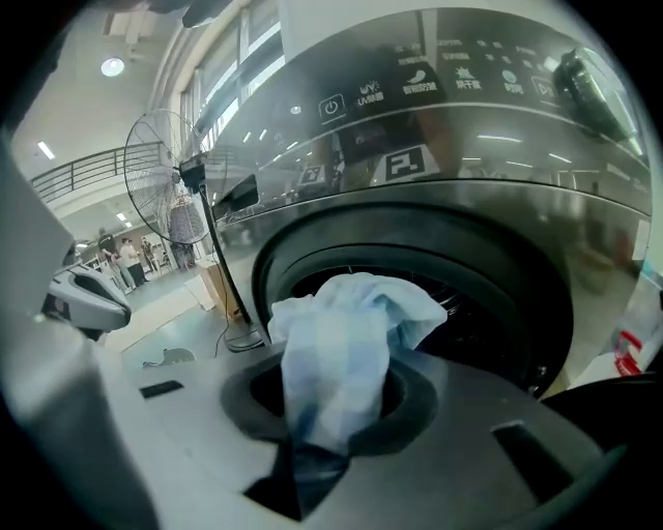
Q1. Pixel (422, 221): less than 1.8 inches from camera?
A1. no

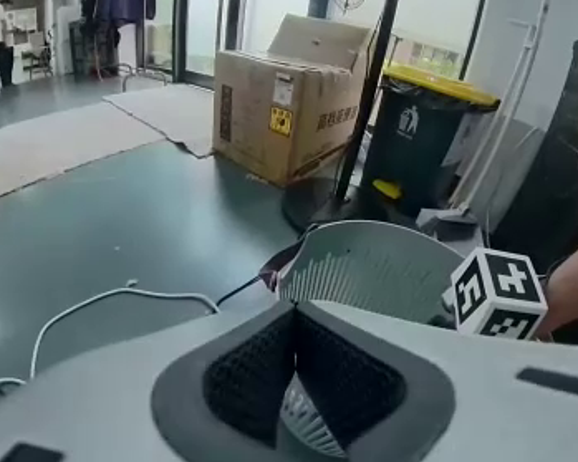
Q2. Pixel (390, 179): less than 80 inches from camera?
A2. yes

